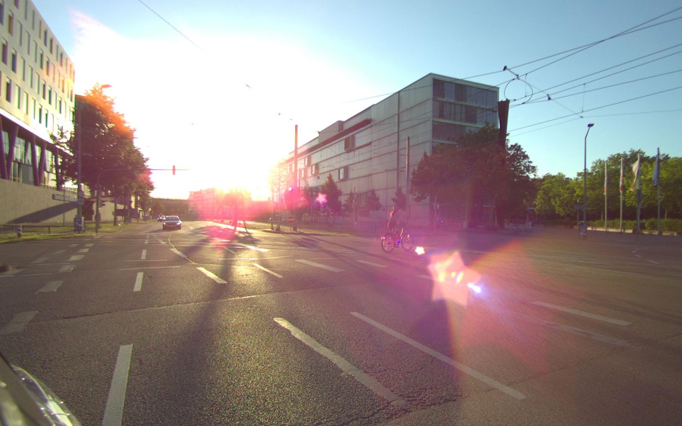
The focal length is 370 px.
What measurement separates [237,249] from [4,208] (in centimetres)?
4299

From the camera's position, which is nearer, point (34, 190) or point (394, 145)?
point (34, 190)

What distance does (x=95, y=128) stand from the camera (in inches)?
1382

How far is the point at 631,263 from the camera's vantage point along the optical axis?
1148 cm

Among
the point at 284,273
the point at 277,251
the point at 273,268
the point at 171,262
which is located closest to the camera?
the point at 284,273

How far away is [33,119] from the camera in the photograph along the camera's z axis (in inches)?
1963

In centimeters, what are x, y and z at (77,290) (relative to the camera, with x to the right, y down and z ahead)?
(-523, 149, 741)

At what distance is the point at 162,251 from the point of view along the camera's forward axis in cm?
1471

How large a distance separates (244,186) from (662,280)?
4446 cm

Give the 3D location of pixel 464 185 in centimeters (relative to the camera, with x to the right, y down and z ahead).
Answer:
(1487, -320, 4479)

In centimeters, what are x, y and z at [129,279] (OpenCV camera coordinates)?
(-488, 148, 860)

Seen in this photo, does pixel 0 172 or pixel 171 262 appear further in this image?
pixel 0 172

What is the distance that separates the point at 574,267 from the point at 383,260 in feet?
17.3

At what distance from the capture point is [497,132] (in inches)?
2216

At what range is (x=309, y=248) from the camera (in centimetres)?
1555

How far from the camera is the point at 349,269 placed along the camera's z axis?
394 inches

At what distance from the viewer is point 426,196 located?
179 feet

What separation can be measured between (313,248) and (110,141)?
29663mm

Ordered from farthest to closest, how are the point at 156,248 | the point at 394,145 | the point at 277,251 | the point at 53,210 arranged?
the point at 394,145 → the point at 53,210 → the point at 156,248 → the point at 277,251

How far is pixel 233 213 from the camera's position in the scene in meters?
58.2

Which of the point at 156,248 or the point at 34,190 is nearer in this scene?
the point at 156,248

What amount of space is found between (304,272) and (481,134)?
53.2 m

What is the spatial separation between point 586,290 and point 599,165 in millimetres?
77951
